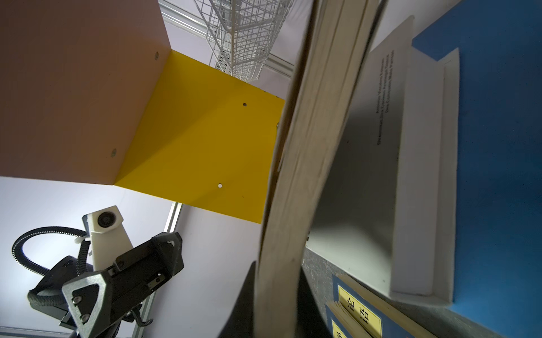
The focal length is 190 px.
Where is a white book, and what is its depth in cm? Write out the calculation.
Location: (377, 231)
Opposite edges: (378, 291), (388, 36)
Span in pixels = sqrt((388 - 378)**2 + (291 - 36)**2) = 255 px
Physical span ~ 15.6 cm
Depth = focal length * physical span / span in pixels = 190 * 15.6 / 255 = 11.6 cm
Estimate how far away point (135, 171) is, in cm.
25.4
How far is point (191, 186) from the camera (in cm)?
27.3
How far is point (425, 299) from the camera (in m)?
0.098
